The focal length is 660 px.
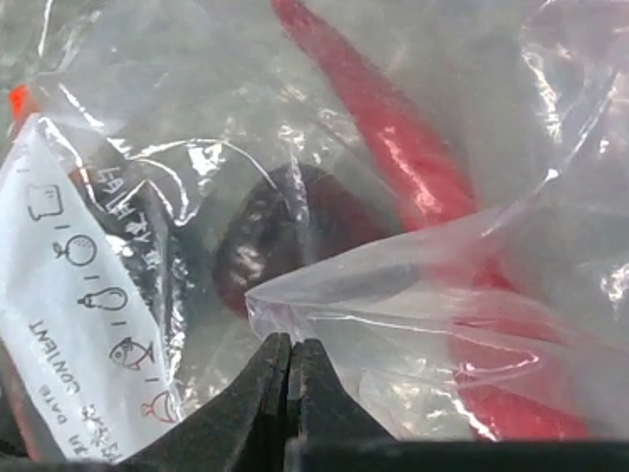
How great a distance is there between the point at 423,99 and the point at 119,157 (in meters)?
0.097

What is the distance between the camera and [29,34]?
31.0cm

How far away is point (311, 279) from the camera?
19.3cm

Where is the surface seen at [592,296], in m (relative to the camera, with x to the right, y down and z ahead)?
(0.077, 0.017, 0.180)

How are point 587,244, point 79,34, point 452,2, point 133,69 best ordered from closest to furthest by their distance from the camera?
point 587,244
point 452,2
point 133,69
point 79,34

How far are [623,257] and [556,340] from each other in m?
0.029

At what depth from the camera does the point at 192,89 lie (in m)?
0.243

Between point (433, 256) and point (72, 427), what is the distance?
0.371 feet

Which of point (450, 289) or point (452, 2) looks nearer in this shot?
point (450, 289)

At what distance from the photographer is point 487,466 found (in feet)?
0.119

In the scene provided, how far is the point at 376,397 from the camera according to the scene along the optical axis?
0.639 ft

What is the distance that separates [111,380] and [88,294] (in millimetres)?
25

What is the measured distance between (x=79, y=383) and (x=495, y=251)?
12.4 centimetres

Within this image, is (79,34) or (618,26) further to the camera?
(79,34)

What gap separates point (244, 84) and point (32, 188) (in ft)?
0.275

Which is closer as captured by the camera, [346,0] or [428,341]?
[428,341]

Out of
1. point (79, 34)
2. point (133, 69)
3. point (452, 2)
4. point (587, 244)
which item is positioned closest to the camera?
point (587, 244)

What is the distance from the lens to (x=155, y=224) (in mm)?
198

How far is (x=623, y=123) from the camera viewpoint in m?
0.181

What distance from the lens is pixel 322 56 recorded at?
226mm

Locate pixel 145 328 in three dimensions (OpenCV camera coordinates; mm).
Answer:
(-48, 27, 188)

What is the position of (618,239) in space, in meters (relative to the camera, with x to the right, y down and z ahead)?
(0.083, 0.001, 0.179)

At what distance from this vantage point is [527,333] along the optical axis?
18.2 cm
